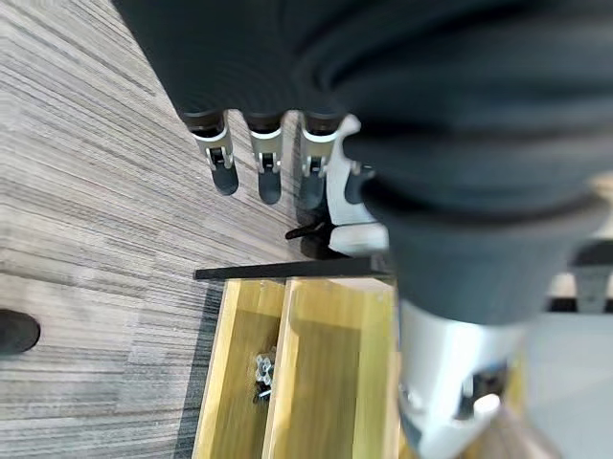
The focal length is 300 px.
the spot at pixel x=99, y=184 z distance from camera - 0.553m
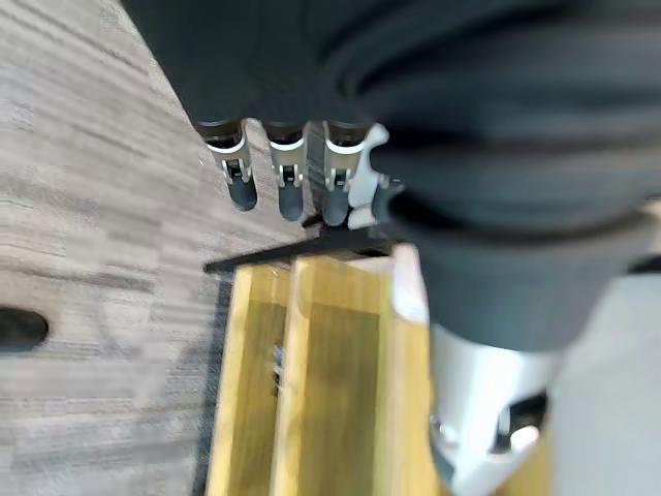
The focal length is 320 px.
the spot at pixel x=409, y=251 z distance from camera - 0.346m
